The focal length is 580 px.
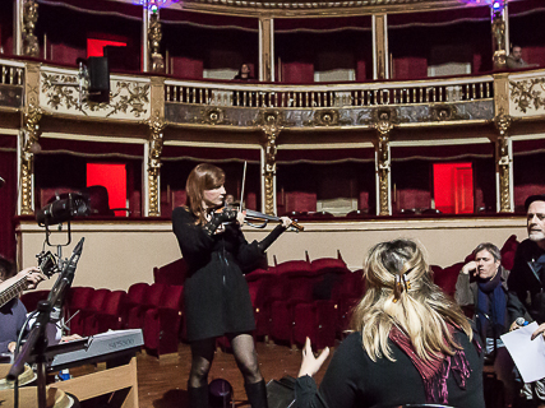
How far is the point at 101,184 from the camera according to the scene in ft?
42.1

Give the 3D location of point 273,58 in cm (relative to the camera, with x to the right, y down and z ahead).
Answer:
(2, -337, 1365)

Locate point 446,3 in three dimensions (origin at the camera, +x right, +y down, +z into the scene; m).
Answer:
(3.82, -4.41, 13.07)

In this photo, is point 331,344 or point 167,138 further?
point 167,138

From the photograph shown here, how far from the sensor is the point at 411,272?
1.96 m

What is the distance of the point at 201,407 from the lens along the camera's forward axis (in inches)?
147

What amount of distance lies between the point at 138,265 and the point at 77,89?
144 inches

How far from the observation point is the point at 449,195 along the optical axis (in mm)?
13674

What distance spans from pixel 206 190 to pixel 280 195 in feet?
34.8

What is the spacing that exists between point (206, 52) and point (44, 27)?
12.2ft

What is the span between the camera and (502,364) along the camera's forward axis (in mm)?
3750

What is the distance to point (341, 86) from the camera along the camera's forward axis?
13031 millimetres

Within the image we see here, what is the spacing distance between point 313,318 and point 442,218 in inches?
221

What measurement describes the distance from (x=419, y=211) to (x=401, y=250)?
10.8 metres

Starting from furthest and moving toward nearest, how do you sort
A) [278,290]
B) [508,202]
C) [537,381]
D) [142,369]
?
1. [508,202]
2. [278,290]
3. [142,369]
4. [537,381]

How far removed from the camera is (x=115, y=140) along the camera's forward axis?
12089 millimetres

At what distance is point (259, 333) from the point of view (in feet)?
27.4

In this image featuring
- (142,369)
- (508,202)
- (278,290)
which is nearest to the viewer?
(142,369)

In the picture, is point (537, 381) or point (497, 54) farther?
point (497, 54)

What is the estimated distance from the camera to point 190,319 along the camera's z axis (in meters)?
3.55

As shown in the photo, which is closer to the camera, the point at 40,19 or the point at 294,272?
the point at 294,272

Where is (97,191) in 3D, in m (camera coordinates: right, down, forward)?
(-3.73, -0.24, 12.38)

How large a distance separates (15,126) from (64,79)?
130 centimetres
